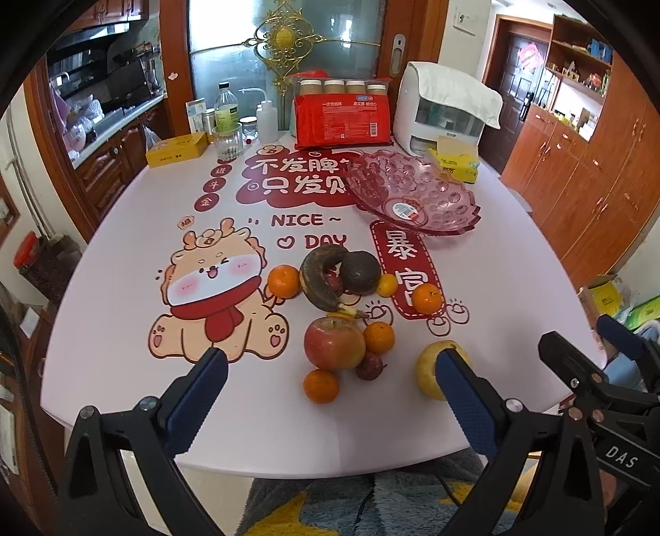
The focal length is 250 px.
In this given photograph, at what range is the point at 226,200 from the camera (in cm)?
47.7

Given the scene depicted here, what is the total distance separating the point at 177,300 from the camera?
33.2cm

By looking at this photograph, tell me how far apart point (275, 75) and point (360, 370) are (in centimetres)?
83.9

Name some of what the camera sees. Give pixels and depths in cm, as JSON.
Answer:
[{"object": "apple", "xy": [334, 344], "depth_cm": 25.0}, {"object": "pear", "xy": [429, 367], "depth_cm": 25.9}]

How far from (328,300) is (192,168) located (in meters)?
0.554

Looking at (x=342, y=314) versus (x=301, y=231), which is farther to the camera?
(x=301, y=231)

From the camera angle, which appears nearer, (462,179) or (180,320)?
(180,320)

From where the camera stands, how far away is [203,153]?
2.033 ft

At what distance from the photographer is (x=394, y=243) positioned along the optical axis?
1.418 ft

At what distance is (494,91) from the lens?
1.563 feet

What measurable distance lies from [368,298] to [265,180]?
14.16 inches

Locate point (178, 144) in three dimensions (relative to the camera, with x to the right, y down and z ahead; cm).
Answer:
(-43.9, -39.7, 57.2)

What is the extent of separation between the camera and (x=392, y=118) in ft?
2.267

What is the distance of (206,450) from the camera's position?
21.9cm

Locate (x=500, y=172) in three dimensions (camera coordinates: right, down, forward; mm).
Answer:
(2077, -1293, 2343)

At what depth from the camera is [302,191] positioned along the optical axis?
50.6cm

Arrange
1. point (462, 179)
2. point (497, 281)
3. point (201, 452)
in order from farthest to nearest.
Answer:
point (462, 179) → point (497, 281) → point (201, 452)

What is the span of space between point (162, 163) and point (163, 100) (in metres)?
1.738
